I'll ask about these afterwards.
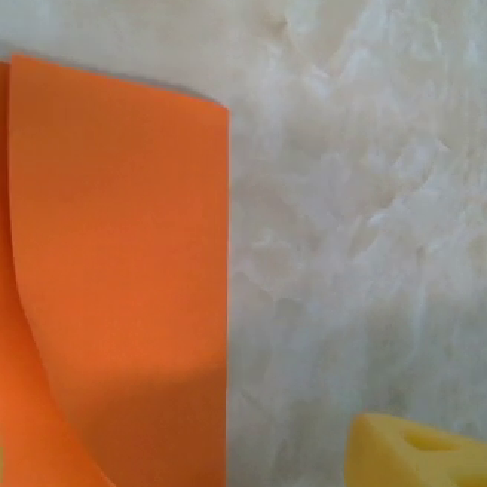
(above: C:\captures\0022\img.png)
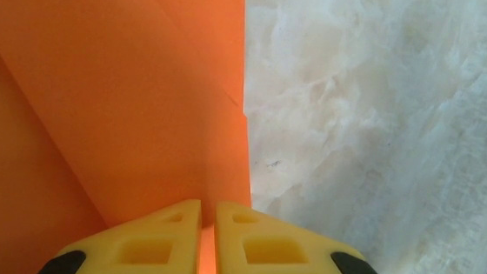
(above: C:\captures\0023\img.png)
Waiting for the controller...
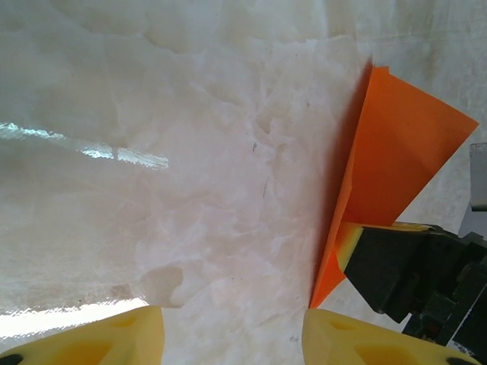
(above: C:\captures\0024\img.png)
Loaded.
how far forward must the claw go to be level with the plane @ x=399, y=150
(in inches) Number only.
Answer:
6.6
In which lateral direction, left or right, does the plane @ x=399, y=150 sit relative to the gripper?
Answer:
right
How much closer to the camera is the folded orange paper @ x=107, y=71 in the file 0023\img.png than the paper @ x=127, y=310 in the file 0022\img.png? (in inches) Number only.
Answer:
5.0
